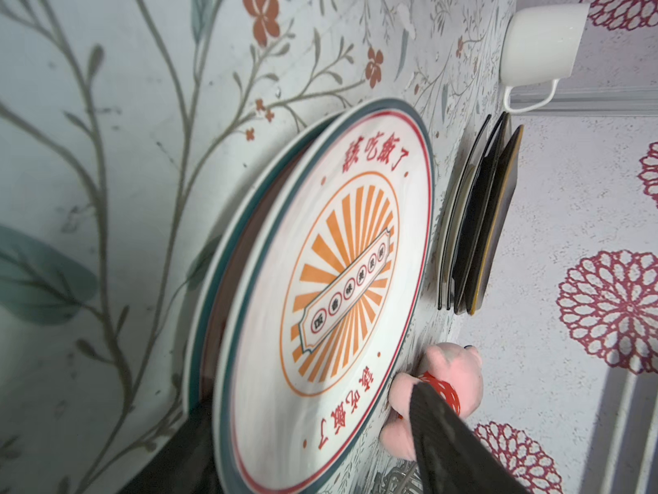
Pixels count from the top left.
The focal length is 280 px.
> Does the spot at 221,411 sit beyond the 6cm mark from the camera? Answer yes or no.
Yes.
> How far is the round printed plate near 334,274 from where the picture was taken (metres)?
I'd say 0.135m.
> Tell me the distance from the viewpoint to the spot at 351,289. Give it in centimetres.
I'd estimate 15.3cm.
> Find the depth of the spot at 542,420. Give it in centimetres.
The depth is 54.9cm.
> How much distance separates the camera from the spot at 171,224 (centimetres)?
Approximately 8.0cm.
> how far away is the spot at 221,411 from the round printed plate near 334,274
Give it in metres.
approx 0.071m
